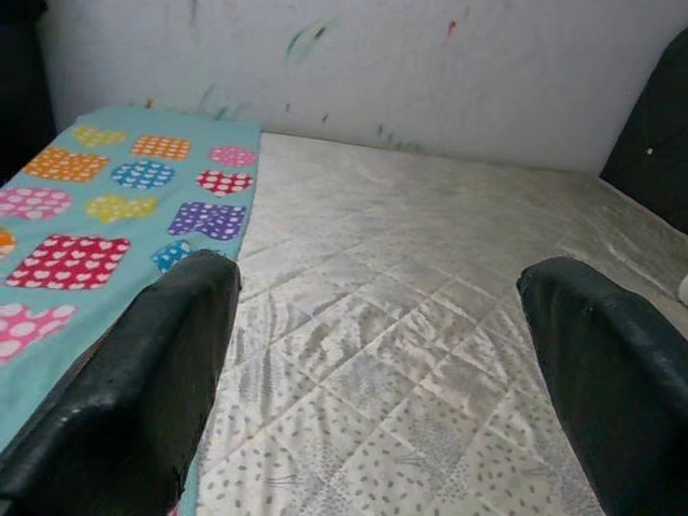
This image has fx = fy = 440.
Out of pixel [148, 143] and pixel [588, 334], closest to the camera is pixel [588, 334].
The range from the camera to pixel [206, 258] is 9.0 cm.
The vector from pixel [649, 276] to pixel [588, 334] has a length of 116.7 cm.
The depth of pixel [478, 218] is 112.4 cm.
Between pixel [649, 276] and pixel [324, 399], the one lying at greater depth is pixel [649, 276].
